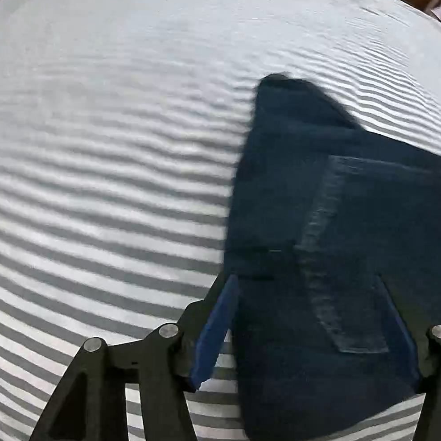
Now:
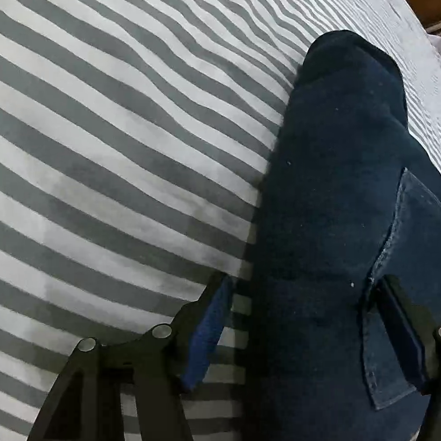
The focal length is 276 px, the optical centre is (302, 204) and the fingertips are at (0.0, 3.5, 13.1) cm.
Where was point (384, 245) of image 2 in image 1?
[311, 219]
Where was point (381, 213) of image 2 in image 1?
[295, 198]
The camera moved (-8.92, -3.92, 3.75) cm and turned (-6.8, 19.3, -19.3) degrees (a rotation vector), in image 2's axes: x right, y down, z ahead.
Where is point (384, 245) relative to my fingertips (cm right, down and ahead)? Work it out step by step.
Same point in image 1: (311, 219)
Lens distortion: small
Without the rotation = (311, 219) rotated by (6.8, -19.3, 19.3) degrees = (217, 172)
Disparity in x = 217 - 384 = -167 px
Pixels from centre = 217 - 302 = -85 px
Depth = (focal length * move right - pixels from centre * move ahead) / disparity = (276 * (-8.92) - (-85) * 3.75) / (-167) = (-2461.92 - (-318.75)) / (-167) = -2143.17 / (-167) = 12.8 cm
Right of the camera ~ 4.0 cm
Down from the camera ~ 2.0 cm
Offset = (right, down, depth) - fingertips = (4.0, 2.0, 12.8) - (0.0, 3.5, 13.1) = (4.0, -1.5, -0.3) cm
Between the fingers? maybe
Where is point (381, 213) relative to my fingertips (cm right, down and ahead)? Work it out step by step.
Same point in image 1: (295, 198)
Lens distortion: small
Without the rotation = (295, 198) rotated by (6.8, -19.3, 19.3) degrees = (207, 145)
Disparity in x = 207 - 381 = -174 px
Pixels from centre = 207 - 302 = -95 px
Depth = (focal length * move right - pixels from centre * move ahead) / disparity = (276 * (-8.92) - (-95) * 3.75) / (-174) = (-2461.92 - (-356.25)) / (-174) = -2105.67 / (-174) = 12.1 cm
Right of the camera = (x - centre x) * depth / focal length = (381 - 302) * 12.1 / 276 = 3.5 cm
Down from the camera = (y - centre y) * depth / focal length = (213 - 204) * 12.1 / 276 = 0.4 cm
Offset = (right, down, depth) - fingertips = (3.5, 0.4, 12.1) - (0.0, 3.5, 13.1) = (3.5, -3.1, -1.0) cm
Between the fingers? no
